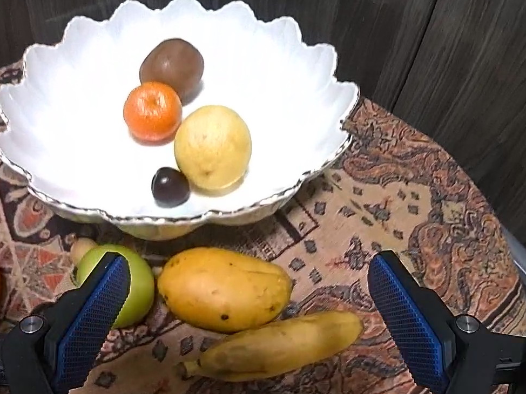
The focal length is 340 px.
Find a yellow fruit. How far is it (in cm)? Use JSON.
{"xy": [212, 146], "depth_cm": 20.5}
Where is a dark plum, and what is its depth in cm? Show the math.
Pixel: (169, 187)
Edge pixels: (163, 167), (176, 207)
Size in the image = √((176 - 163)² + (207 - 167)²) = 42 px
Physical size ≈ 2.8 cm
Depth = focal length × physical size / size in the image = 340 × 2.8 / 42 = 22.7 cm
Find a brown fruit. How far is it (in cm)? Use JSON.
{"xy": [172, 67], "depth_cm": 27.5}
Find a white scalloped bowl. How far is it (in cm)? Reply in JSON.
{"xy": [54, 91], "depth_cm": 26.1}
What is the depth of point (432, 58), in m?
0.308
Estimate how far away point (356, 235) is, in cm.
22.0
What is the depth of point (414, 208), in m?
0.249
